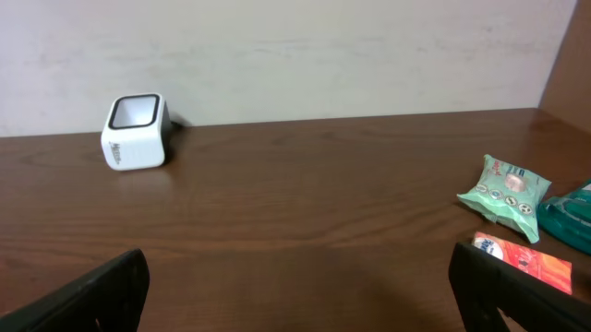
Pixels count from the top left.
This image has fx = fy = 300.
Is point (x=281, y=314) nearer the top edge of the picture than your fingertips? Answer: No.
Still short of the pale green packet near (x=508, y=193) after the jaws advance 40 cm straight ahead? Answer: No.
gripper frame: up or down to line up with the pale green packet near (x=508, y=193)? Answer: You'd move down.
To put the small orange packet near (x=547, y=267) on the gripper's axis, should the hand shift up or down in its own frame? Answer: You'd move down.
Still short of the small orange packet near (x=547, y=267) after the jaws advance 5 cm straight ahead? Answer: Yes.
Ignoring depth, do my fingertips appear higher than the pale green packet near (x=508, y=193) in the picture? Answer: No.
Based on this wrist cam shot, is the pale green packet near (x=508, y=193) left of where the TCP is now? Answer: No.
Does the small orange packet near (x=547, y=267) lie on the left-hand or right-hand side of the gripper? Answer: Right, no doubt.
